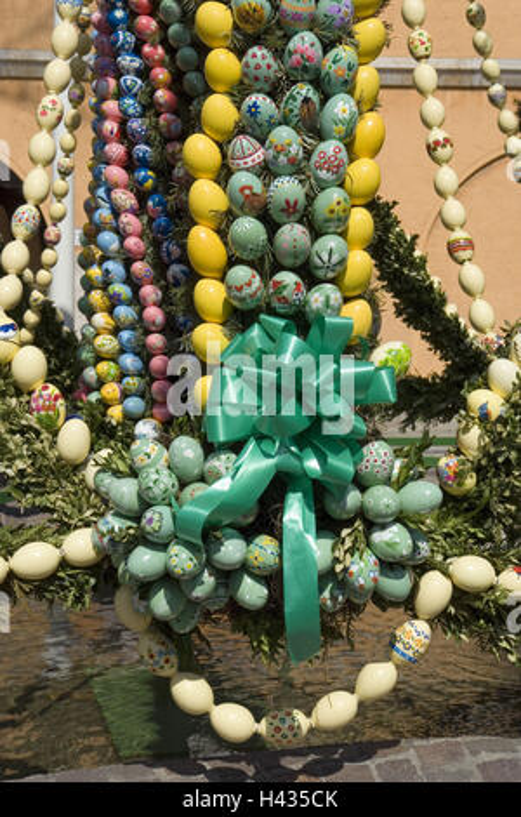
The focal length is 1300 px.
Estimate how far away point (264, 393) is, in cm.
143.0
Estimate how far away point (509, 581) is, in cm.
151.4
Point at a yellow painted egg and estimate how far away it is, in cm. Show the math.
Pixel: (207, 252)
Endpoints: (195, 226), (217, 277)
Span in the image = √((217 - 195)² + (277 - 226)²) = 56 px
True span ≈ 6.3 cm
Distance = focal length × true span / span in the image = 1300 × 6.3 / 56 = 146.2 cm
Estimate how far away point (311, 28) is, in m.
1.469
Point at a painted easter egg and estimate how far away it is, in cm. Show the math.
Pixel: (303, 56)
Endpoints: (301, 80), (306, 32)
Span in the image = √((306 - 301)² + (80 - 32)²) = 48 px
True span ≈ 5.4 cm
Distance = focal length × true span / span in the image = 1300 × 5.4 / 48 = 146.3 cm
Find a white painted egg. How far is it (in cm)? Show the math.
Pixel: (35, 560)
Endpoints: (11, 567), (59, 555)
Span in the image = √((59 - 11)² + (567 - 555)²) = 49 px
True span ≈ 5.8 cm
Distance = focal length × true span / span in the image = 1300 × 5.8 / 49 = 153.9 cm
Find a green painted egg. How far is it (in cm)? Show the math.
Pixel: (362, 576)
Endpoints: (358, 604), (367, 548)
Span in the image = √((367 - 358)² + (604 - 548)²) = 57 px
True span ≈ 6.2 cm
Distance = focal length × true span / span in the image = 1300 × 6.2 / 57 = 141.4 cm
